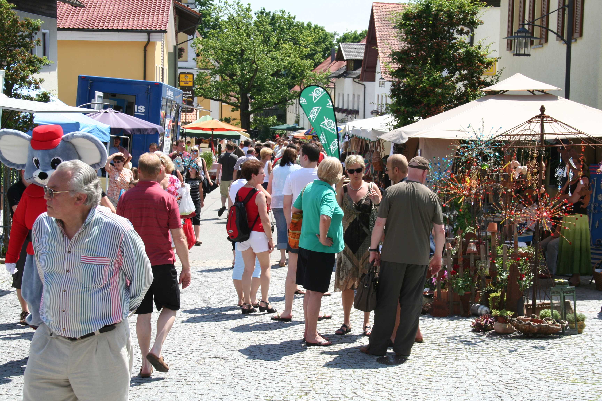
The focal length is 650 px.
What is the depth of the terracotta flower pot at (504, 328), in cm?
625.4
